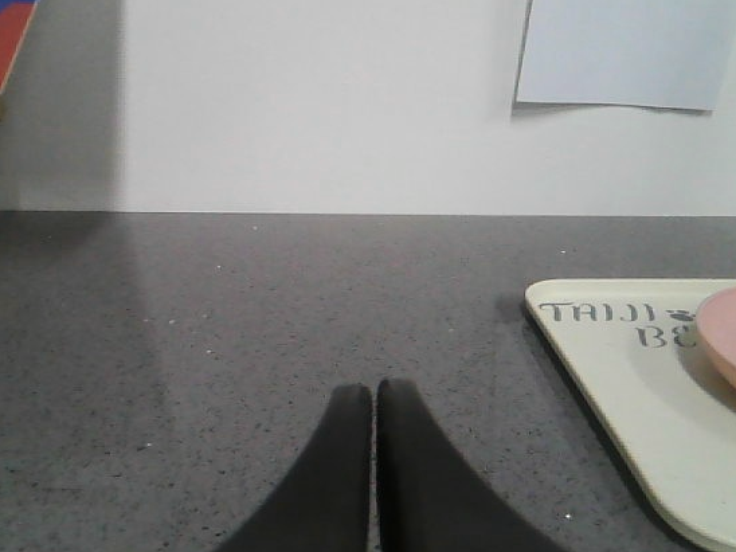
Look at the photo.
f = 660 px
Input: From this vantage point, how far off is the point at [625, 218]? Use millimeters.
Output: That's 736 millimeters.
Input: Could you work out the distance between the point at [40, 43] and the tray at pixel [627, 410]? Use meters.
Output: 0.618 meters or so.
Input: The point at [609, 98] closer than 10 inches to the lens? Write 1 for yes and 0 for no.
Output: 0
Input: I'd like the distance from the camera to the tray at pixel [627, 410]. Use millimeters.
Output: Approximately 367 millimeters.
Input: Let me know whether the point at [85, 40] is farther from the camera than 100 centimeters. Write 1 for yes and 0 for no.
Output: 0
